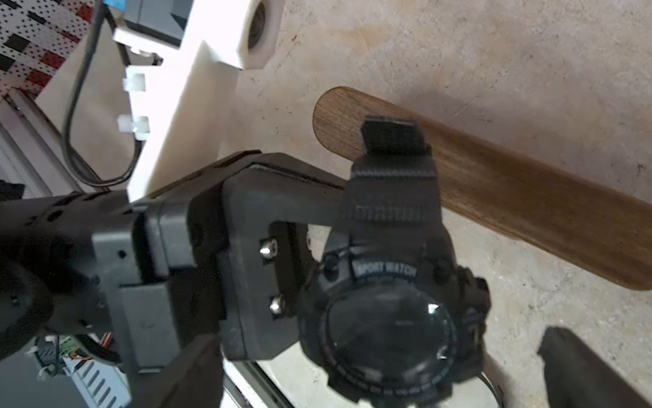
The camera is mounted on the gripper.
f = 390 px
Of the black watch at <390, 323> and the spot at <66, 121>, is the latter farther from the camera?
yes
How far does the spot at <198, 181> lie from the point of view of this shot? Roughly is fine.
15 centimeters
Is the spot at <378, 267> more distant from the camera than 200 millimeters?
no
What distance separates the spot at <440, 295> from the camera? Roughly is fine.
10 centimeters
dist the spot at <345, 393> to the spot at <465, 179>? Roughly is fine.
17 centimeters
